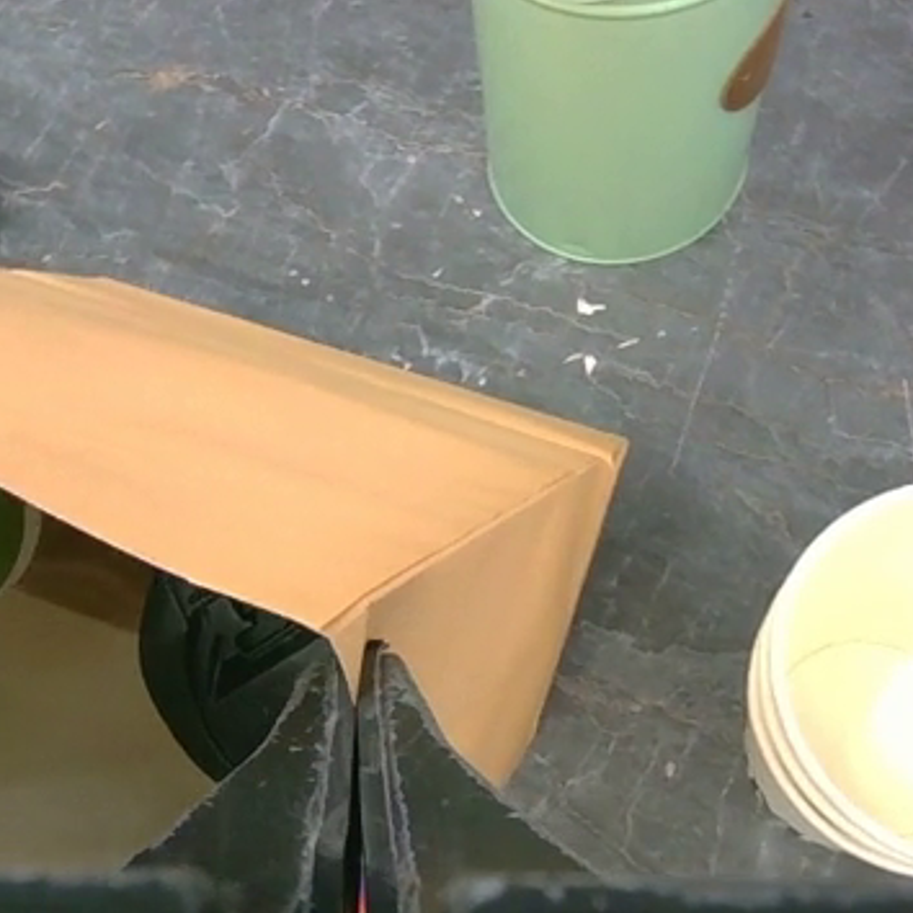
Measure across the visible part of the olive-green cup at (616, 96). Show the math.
Real size ≈ 9.5 cm
Edges: (483, 96), (759, 96)
Apparent size = 759 - 483 = 276 px
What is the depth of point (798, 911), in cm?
3.3
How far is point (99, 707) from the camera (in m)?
0.33
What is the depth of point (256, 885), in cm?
7.5
